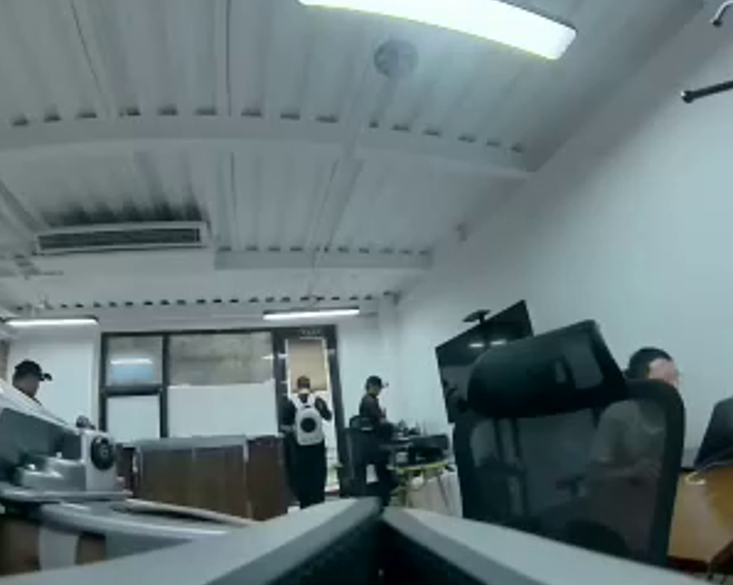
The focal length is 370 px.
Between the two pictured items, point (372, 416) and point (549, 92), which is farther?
point (372, 416)

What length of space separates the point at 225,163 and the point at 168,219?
2.916 feet

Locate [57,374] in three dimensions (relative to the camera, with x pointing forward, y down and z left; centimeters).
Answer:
(356.3, 89.5, 362.1)

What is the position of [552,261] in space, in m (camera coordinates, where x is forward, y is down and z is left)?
(2.436, -0.229, -1.292)

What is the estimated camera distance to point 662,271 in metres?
1.625

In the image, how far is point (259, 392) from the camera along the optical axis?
4.213 meters

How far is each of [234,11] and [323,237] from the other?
225.6cm

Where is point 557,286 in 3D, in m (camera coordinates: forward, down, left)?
(2.385, -0.057, -1.305)

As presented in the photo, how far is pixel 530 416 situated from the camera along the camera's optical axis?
28.39 inches

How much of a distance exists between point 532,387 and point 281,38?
187.6 centimetres

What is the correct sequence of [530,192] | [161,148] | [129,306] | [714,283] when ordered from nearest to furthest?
[714,283], [161,148], [530,192], [129,306]

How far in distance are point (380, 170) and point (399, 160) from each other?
406 mm

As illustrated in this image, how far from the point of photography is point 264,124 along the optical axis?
6.813 feet

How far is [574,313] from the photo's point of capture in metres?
2.224

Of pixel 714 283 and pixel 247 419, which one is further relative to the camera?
pixel 247 419

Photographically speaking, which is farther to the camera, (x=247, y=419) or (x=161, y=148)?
(x=247, y=419)

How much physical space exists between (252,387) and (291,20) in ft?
12.183

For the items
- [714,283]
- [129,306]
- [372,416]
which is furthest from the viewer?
[129,306]

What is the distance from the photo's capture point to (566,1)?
1464 mm

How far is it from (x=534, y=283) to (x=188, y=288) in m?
3.501

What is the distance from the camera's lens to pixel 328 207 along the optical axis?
10.229ft

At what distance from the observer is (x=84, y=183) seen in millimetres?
2260

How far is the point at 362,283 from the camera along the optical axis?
14.695ft
